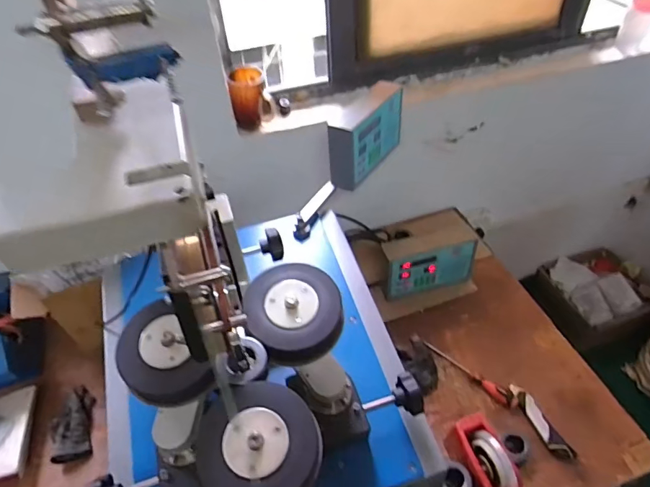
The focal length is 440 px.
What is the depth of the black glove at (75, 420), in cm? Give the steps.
Endpoints: (76, 386), (70, 462)
Real span: about 15.8 cm
Apparent span = sqrt((76 - 70)^2 + (462 - 386)^2) = 76 px
Distance from the camera = focal length * real span / apparent span = 440 * 15.8 / 76 = 91.5 cm
